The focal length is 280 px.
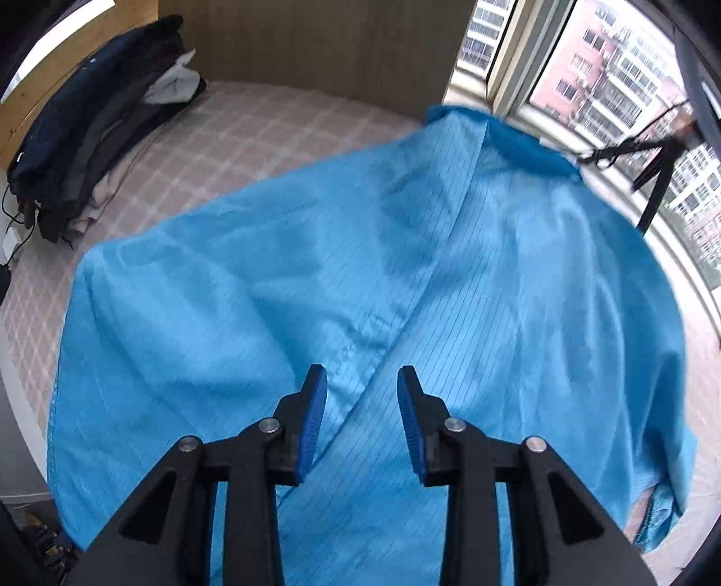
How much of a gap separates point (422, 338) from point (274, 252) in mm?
125

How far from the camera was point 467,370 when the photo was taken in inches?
7.09

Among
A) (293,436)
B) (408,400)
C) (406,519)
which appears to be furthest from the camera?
(406,519)

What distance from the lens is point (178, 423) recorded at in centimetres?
15.4

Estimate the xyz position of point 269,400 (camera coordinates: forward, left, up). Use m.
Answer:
(0.159, 0.056, -0.061)

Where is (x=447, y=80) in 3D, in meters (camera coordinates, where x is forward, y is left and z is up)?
(0.210, -0.091, 0.231)

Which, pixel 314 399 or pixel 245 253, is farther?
pixel 245 253

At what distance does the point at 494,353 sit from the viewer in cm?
18.6

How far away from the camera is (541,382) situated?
179mm

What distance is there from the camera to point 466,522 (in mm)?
44

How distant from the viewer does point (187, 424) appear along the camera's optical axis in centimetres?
15.4

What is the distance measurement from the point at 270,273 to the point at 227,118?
0.241 m

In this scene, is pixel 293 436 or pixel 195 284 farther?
pixel 195 284

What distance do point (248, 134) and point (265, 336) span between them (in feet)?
0.760

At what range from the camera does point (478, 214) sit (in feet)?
0.735

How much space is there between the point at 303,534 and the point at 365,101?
1.359ft

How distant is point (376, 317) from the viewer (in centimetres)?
17.8
